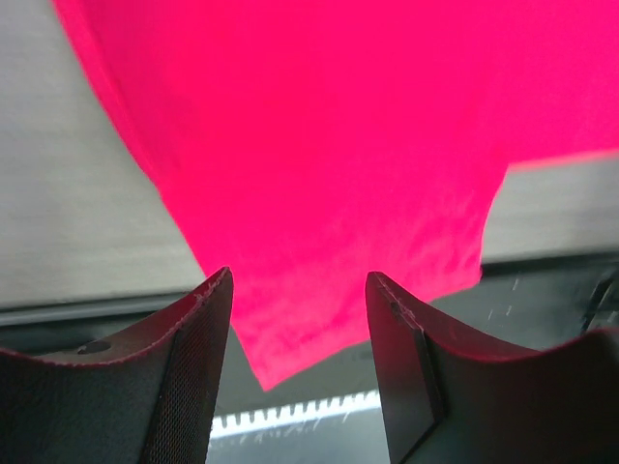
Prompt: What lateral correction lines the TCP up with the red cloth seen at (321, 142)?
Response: Around 0.011 m to the right.

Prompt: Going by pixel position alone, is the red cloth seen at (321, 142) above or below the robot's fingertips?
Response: In the image, the red cloth seen at (321, 142) is above the robot's fingertips.

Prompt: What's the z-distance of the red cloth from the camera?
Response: Roughly 0.218 m.

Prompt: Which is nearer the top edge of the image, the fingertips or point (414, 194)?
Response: Point (414, 194) is closer to the top edge than the fingertips.

